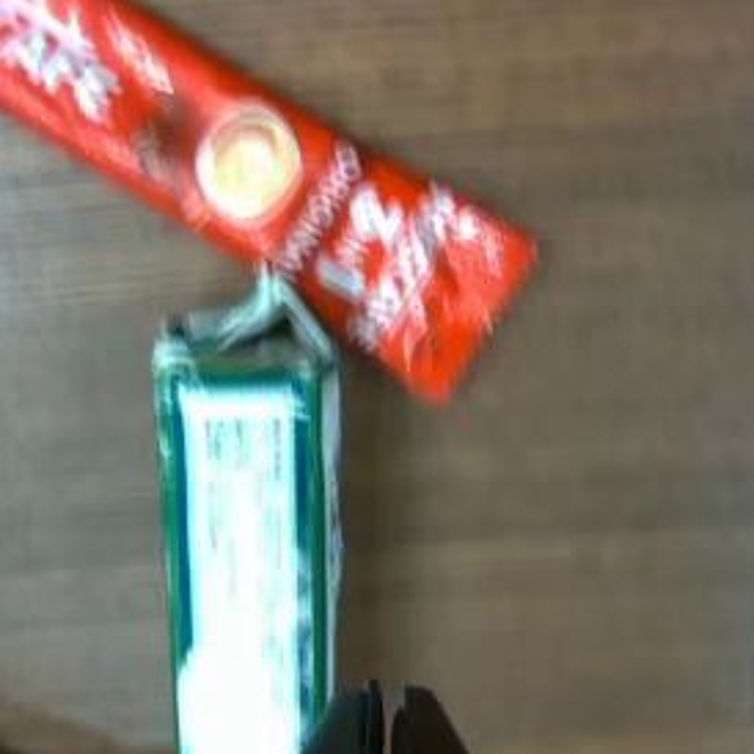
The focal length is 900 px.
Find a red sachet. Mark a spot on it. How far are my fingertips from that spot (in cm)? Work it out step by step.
Where the fingertips would meet: pixel (383, 729), depth ~ 9.5 cm
Red sachet: pixel (403, 265), depth ~ 15.9 cm
Ahead = object depth - fingertip depth = 15.9 - 9.5 = 6.4 cm
Right of the fingertips ~ 0.3 cm
Down from the fingertips ~ -5.9 cm
Total distance = sqrt(ahead**2 + right**2 + down**2) = sqrt(6.4**2 + 0.3**2 + (-5.9)**2) = 8.7 cm
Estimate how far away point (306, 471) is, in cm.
14.4
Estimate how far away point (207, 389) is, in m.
0.140
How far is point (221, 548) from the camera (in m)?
0.146
